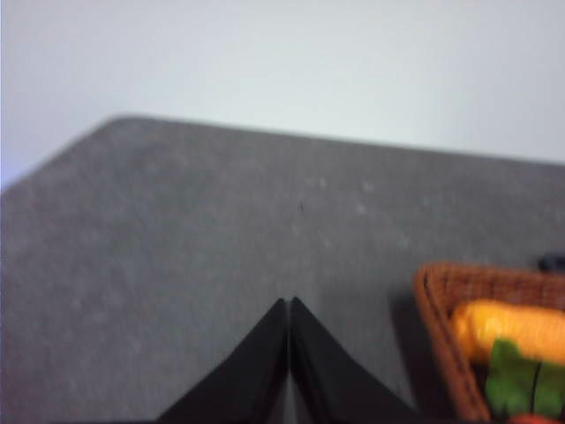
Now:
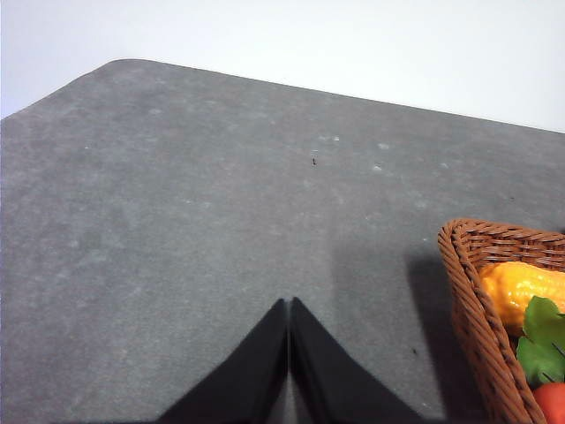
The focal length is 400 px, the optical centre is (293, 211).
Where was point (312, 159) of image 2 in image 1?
[300, 205]
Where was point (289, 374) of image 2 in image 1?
on the gripper
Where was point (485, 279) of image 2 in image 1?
[456, 319]
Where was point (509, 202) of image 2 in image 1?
[488, 236]
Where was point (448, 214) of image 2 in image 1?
[430, 251]
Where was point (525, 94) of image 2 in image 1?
[500, 128]
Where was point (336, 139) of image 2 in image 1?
[322, 183]
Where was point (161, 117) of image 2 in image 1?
[156, 172]
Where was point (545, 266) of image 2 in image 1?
[516, 301]
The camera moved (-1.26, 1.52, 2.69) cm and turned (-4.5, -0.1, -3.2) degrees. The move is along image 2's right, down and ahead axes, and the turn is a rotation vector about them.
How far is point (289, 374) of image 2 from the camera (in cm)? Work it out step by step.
In image 1: it moves with the camera, so can't triangulate
Depth ≈ 11.4 cm
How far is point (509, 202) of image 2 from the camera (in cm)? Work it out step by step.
In image 1: (488, 236)
Lens distortion: small
With the camera's turn undone = (488, 236) rotated by (4.5, 0.1, 3.2) degrees = (487, 215)
Disparity in x = 487 − 509 = -22 px
Pixels from centre = 487 − 293 = 194 px
Depth = (focal length × move right − pixels from centre × move ahead) / disparity = (400 × (-1.26) − 194 × 2.69) / (-22) = (-504 − 521.86) / (-22) = -1025.86 / (-22) = 46.6 cm
